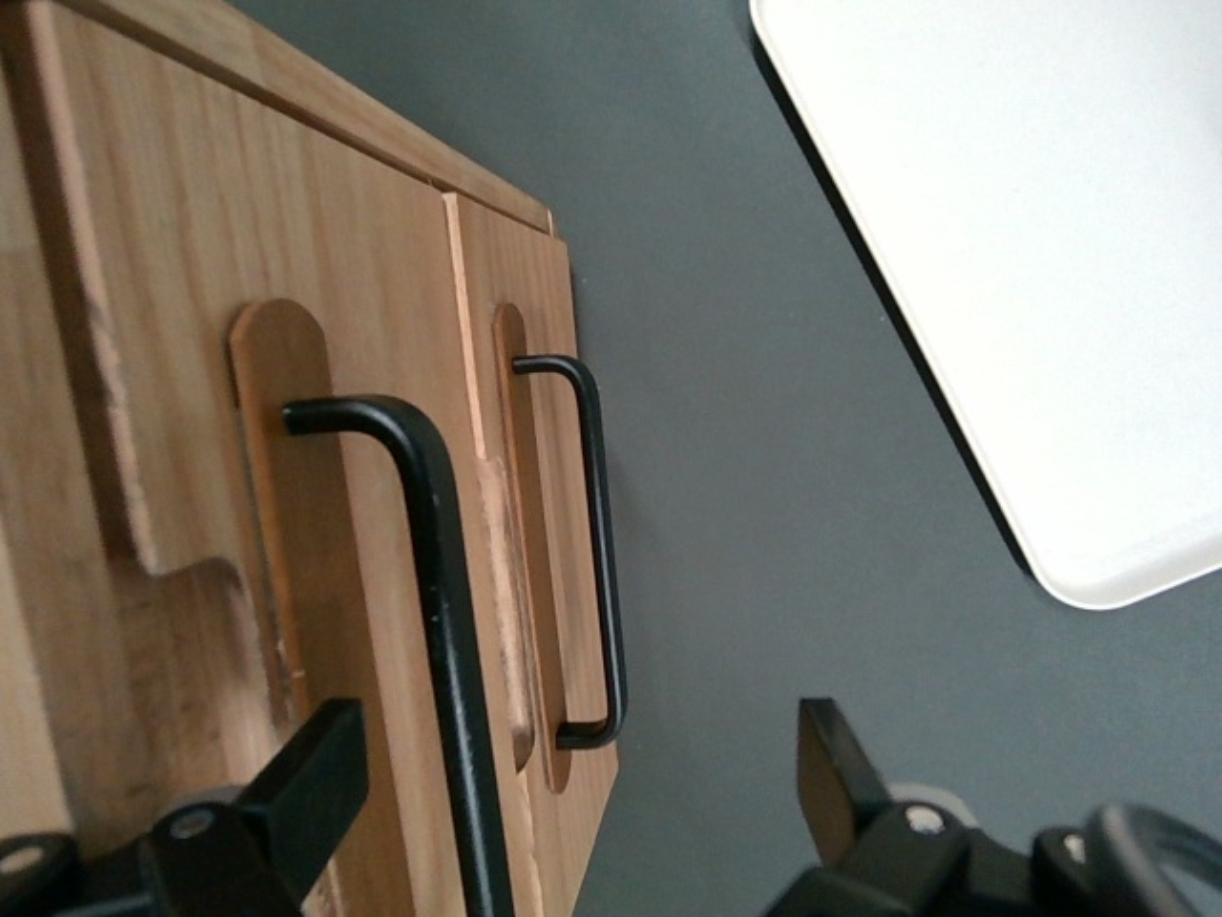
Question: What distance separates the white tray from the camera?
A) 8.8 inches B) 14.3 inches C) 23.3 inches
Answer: B)

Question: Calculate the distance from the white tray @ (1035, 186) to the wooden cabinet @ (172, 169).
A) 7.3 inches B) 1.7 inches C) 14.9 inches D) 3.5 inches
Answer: C)

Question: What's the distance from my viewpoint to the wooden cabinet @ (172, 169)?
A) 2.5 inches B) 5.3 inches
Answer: B)

